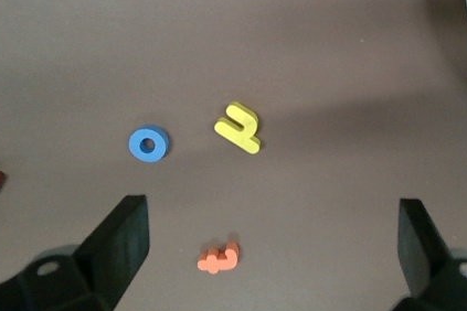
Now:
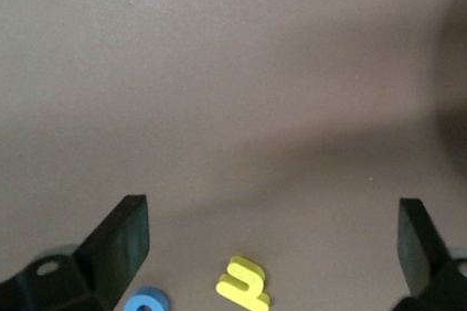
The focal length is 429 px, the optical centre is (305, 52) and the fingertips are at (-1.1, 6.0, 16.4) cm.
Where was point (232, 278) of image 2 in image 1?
[229, 119]
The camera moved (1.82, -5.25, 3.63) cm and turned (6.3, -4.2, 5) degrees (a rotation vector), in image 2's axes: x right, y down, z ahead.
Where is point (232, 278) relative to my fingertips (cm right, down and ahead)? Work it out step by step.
Match in image 1: (229, 119)
Lens distortion: small
With the camera's turn undone = (229, 119) rotated by (-6.3, 4.2, -5) degrees = (268, 173)
Parallax in y = 173 − 278 = -105 px
Pixels from centre = 173 − 52 = 121 px
Depth = (focal length × move down − pixels from centre × move ahead) / parallax = (429 × (-5.25) − 121 × 3.63) / (-105) = (-2252.25 − 439.23) / (-105) = -2691.48 / (-105) = 25.6 cm
Right of the camera ≈ -4.4 cm
Down from the camera ≈ 13.7 cm
Offset = (right, down, depth) − fingertips = (-4.4, 13.7, 25.6) − (-1.1, 6.0, 16.4) = (-3.3, 7.7, 9.2) cm
Is that point where the fingertips would close? no
